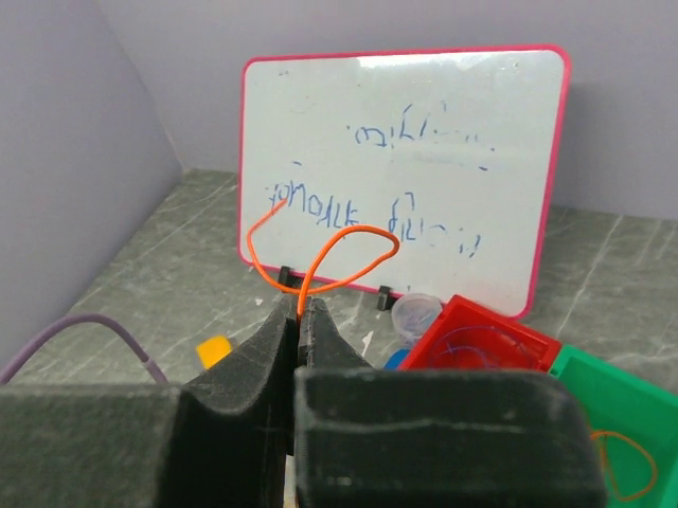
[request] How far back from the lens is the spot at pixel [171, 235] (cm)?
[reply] Approximately 81.9 cm.
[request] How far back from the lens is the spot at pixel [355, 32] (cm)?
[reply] Approximately 61.3 cm.
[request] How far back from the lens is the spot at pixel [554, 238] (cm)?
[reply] Approximately 64.8 cm.
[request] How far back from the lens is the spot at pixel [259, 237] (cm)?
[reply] Approximately 68.0 cm.
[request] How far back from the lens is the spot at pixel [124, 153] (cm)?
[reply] Approximately 83.0 cm.
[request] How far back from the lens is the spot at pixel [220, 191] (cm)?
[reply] Approximately 87.9 cm.
